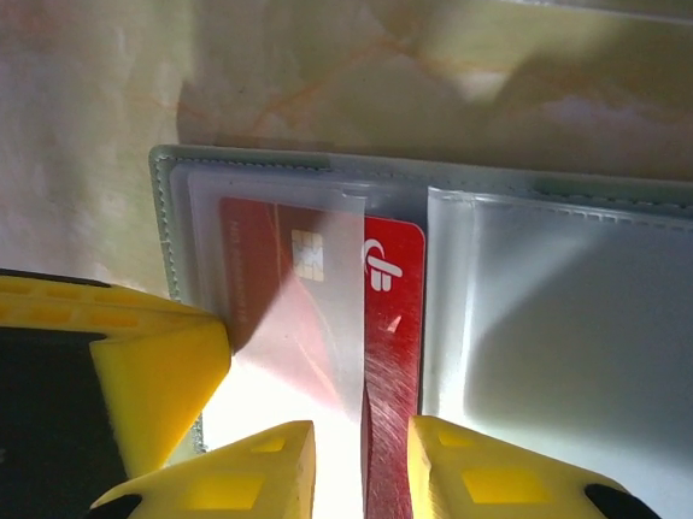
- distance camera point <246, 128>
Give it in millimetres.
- About 114mm from the camera.
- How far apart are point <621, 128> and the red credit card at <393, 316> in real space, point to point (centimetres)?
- Roughly 5.2cm in a straight line.
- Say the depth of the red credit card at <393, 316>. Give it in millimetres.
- 95mm.
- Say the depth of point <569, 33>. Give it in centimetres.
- It's 7.1cm away.
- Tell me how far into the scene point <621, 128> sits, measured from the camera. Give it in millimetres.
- Its depth is about 71mm.
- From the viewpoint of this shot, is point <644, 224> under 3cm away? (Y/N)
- N
